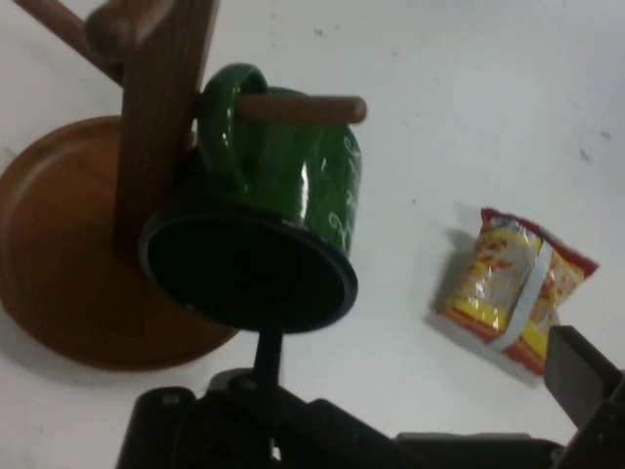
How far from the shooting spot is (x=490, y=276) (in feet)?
1.22

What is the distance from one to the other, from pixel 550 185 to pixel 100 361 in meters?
0.35

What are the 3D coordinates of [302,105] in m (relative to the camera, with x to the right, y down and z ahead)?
(-0.004, -0.044, 0.200)

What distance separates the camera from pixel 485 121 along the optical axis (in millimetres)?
471

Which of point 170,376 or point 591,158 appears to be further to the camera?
point 591,158

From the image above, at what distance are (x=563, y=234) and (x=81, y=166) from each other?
34.0 centimetres

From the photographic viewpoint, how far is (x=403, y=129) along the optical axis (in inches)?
17.29

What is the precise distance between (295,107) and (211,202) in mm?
46

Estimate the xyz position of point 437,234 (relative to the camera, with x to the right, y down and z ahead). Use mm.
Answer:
(86, 0, 409)

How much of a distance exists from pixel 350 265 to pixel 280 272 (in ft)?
0.18

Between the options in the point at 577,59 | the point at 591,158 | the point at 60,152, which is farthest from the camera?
the point at 577,59

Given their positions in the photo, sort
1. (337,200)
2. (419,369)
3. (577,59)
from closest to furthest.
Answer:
1. (337,200)
2. (419,369)
3. (577,59)

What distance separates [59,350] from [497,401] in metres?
0.26

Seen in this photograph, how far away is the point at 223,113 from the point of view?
205 mm

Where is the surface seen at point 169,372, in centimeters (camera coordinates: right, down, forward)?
(-7.6, 7.3, 31.3)

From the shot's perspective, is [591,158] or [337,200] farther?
[591,158]

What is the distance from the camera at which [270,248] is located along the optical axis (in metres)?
0.28

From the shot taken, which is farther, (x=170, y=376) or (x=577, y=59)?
(x=577, y=59)

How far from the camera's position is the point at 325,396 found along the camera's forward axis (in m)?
0.34

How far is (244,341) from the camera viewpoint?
333mm

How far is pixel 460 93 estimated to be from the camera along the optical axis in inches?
18.68

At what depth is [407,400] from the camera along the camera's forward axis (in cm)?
35.1

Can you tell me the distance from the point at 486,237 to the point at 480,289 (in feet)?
0.12
